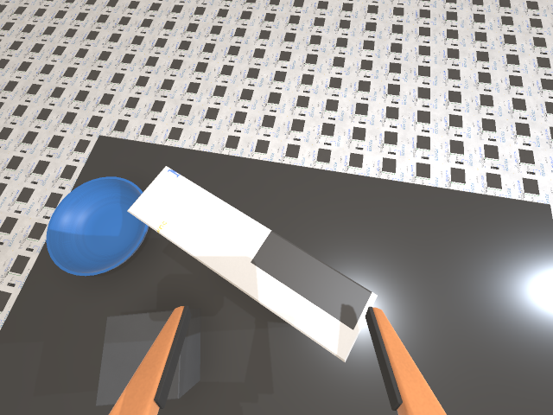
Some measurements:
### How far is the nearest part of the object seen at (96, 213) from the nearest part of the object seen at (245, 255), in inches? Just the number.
3

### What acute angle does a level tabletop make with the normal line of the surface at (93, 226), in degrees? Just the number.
89

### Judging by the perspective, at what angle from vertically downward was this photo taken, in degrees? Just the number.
20

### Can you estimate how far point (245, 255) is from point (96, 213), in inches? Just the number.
12

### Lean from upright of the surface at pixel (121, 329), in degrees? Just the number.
90

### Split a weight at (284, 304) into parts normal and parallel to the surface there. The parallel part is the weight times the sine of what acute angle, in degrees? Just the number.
0

